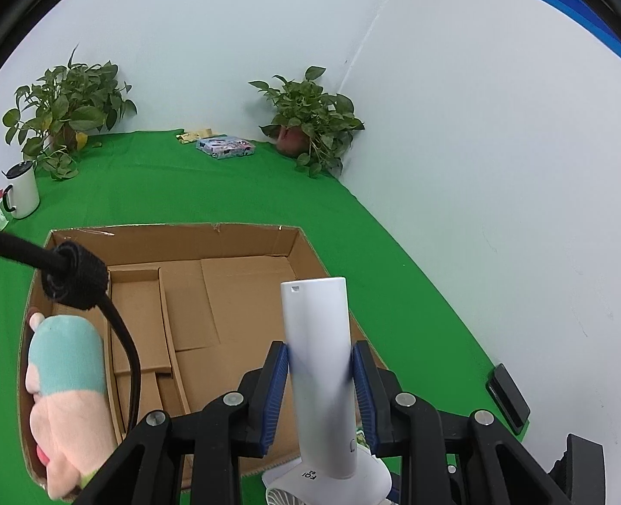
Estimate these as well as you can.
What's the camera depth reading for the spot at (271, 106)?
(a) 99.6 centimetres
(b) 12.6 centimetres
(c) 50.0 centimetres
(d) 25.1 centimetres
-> a
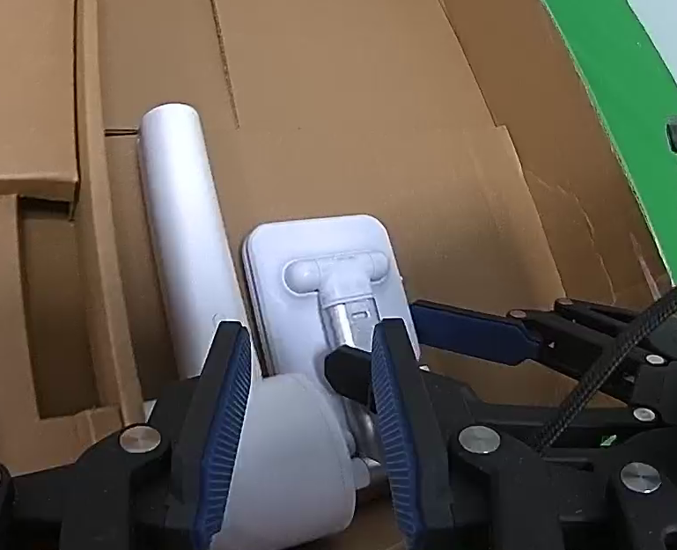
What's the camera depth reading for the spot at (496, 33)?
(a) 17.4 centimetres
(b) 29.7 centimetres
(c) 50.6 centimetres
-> b
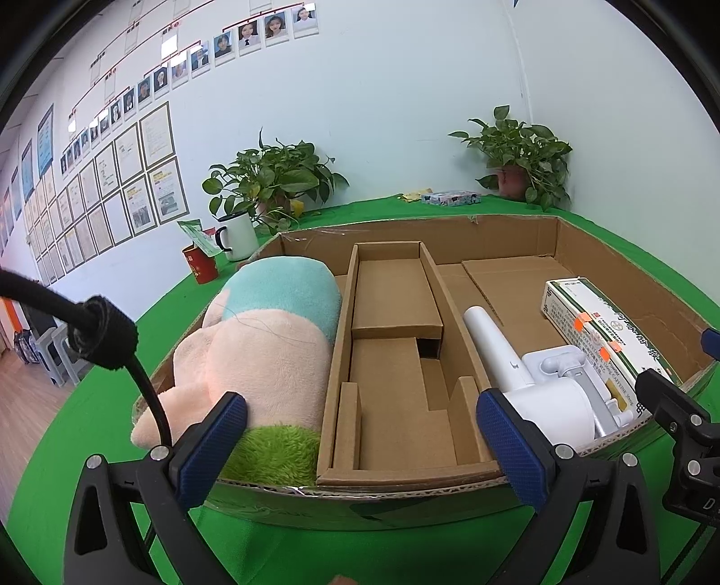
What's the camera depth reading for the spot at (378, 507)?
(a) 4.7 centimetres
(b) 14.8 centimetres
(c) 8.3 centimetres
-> c
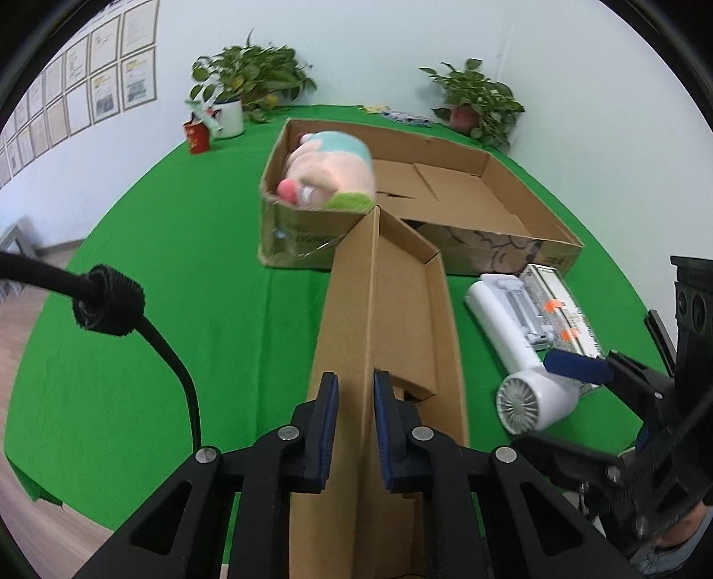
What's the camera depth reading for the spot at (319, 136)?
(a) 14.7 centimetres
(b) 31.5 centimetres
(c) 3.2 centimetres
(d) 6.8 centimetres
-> b
